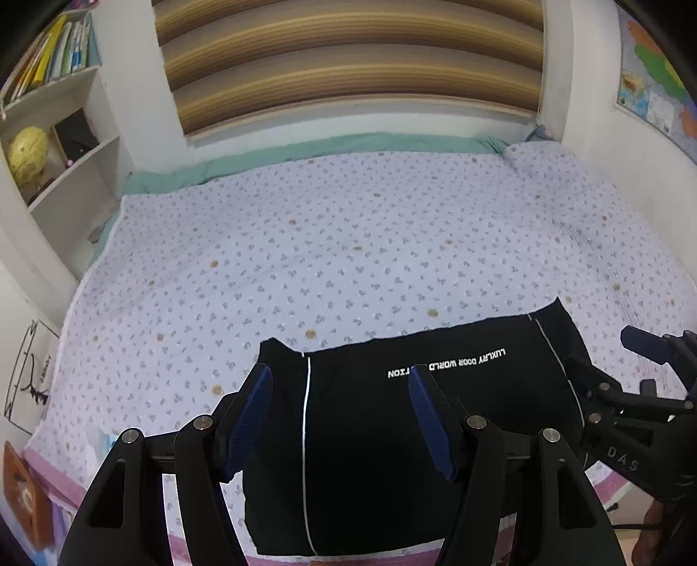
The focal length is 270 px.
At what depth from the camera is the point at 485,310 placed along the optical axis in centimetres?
44.9

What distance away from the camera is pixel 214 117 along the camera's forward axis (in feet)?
2.177

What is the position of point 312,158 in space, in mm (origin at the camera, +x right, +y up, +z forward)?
(-103, 439, 780)

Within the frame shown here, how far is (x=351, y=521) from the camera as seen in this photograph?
196mm

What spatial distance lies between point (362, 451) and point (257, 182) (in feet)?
2.509

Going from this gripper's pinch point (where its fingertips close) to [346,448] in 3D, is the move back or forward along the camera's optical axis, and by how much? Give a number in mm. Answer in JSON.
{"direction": "forward", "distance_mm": 128}

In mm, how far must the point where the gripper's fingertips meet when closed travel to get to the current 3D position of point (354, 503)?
193

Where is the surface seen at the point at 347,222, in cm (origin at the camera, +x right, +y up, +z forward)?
(0.9, 17.2, 62.0)

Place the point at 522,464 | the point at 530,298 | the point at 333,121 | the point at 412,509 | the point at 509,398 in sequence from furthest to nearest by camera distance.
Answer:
the point at 333,121
the point at 530,298
the point at 509,398
the point at 412,509
the point at 522,464

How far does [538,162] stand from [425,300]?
0.659 m

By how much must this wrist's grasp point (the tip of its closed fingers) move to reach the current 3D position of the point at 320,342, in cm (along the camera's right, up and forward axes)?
(-3.9, -4.5, 31.4)

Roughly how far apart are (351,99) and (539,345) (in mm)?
811

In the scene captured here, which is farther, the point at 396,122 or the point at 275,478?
the point at 396,122

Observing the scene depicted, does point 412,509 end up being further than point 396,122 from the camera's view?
No

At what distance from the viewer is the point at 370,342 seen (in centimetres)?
35.9

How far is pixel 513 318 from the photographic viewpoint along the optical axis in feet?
1.158

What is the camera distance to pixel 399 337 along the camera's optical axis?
36.0 centimetres

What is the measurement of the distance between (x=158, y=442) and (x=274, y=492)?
0.729ft

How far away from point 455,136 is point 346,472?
1023 mm

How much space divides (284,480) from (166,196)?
938 mm

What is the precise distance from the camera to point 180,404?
0.375 meters

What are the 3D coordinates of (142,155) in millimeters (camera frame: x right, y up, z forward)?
(-784, 544, 716)

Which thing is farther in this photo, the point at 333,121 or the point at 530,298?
the point at 333,121

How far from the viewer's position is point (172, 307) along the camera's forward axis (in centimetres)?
49.7

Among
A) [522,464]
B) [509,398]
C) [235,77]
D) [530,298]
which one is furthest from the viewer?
[235,77]

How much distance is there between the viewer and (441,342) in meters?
0.336

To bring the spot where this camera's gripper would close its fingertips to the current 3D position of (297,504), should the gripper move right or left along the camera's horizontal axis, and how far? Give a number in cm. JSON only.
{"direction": "left", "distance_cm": 4.7}
